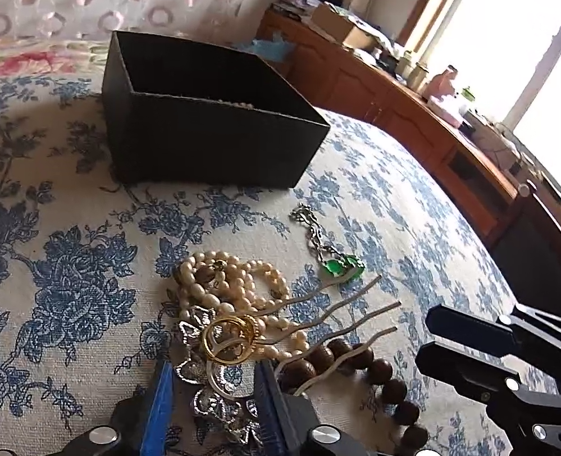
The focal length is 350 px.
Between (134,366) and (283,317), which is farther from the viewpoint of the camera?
(283,317)

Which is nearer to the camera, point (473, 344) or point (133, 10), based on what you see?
point (473, 344)

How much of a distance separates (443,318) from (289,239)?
0.102 m

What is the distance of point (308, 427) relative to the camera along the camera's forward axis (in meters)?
0.081

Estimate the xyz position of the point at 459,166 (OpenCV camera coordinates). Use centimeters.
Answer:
(70.7, -26.1, 121.9)

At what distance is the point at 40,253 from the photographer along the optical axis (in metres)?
0.127

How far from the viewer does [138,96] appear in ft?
0.476

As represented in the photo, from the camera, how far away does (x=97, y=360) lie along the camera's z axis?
108mm

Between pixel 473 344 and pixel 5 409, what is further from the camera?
pixel 473 344

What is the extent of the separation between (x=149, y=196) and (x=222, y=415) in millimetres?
123

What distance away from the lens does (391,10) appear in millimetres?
1748

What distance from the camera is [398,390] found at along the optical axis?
153mm

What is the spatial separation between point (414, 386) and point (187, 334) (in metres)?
0.134

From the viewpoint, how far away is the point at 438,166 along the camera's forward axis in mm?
1286

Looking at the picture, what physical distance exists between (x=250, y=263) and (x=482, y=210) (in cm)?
125.2

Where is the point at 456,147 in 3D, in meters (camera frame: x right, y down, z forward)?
(0.698, -0.334, 1.213)

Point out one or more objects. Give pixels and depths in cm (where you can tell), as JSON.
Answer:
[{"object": "open black box", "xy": [210, 127], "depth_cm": 17.8}, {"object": "silver filigree hair comb", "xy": [215, 391], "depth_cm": 12.0}, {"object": "pearl necklace", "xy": [238, 284]}, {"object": "wooden cabinet", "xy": [440, 127], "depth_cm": 125.3}, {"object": "brown wooden bead bracelet", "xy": [380, 372]}, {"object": "chain", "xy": [339, 267]}]

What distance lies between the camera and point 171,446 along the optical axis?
0.099 metres
